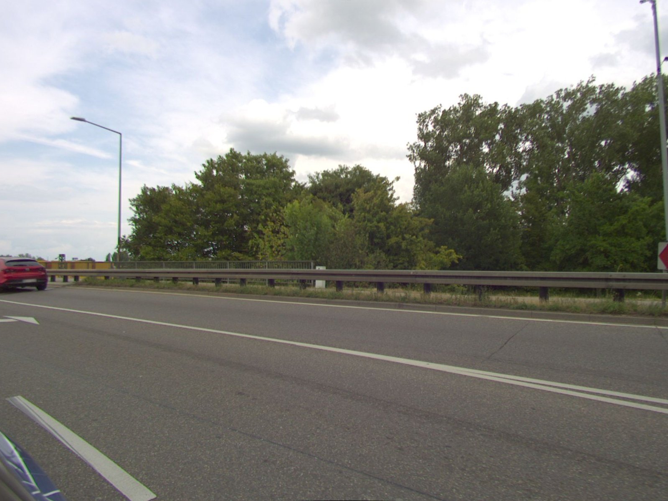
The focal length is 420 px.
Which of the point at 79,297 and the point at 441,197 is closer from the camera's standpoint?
the point at 79,297

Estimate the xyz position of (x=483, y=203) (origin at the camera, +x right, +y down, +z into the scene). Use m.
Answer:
(13.95, -4.20, 38.31)

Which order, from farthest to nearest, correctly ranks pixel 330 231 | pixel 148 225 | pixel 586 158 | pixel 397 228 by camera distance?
pixel 586 158, pixel 148 225, pixel 397 228, pixel 330 231

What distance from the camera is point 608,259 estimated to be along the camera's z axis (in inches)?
1458

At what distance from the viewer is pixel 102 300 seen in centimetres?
1121

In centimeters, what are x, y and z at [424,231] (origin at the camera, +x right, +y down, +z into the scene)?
(453, -92, 2060)

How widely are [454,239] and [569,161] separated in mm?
42552

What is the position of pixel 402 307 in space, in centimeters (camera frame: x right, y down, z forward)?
(150, 121, 903)

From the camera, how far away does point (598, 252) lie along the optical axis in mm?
38102

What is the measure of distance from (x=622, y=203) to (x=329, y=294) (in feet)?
134

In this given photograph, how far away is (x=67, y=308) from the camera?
32.1ft

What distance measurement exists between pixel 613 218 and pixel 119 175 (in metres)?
41.4

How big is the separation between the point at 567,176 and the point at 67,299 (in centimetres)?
6678

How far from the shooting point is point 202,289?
44.8ft

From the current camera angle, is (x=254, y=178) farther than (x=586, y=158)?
No

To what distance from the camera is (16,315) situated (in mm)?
8840

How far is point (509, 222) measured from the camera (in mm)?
37879

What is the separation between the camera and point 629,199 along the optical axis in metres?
39.2

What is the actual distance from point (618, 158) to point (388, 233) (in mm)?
51530

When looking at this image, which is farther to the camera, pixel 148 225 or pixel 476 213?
pixel 476 213

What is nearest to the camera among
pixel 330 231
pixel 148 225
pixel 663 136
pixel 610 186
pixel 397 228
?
pixel 663 136

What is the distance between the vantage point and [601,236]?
124ft

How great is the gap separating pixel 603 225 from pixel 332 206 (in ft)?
95.0
